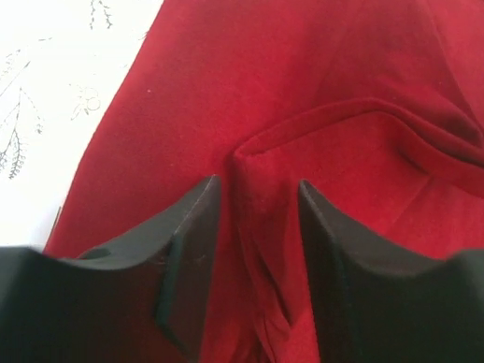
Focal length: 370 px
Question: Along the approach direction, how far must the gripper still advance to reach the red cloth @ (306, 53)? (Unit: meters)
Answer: 0.064

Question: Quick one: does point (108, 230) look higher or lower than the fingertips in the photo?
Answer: lower

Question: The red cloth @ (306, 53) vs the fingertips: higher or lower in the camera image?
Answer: higher

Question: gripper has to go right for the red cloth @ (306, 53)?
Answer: yes

